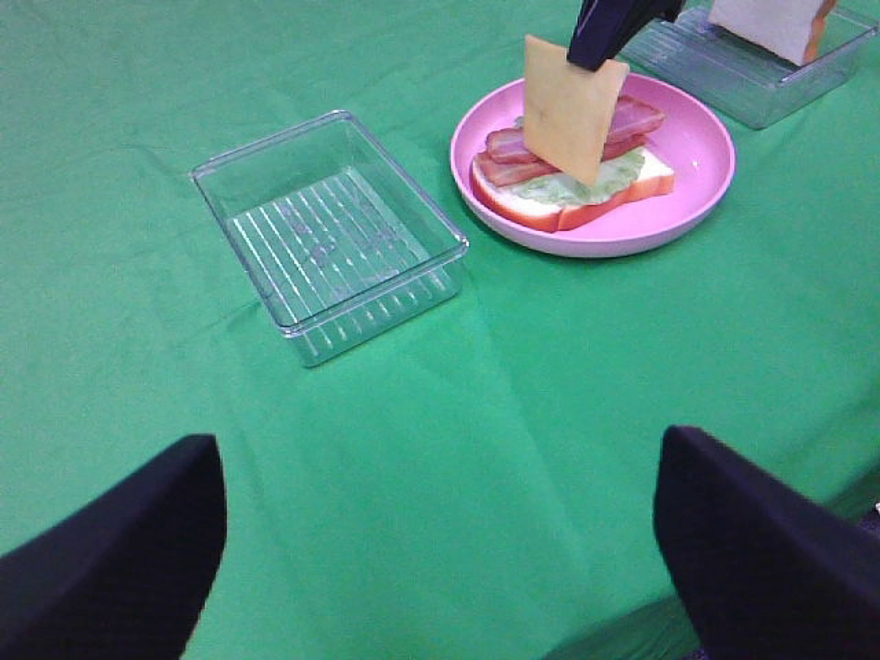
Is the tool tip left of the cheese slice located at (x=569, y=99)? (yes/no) yes
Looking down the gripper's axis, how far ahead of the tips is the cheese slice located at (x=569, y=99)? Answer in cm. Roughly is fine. 35cm
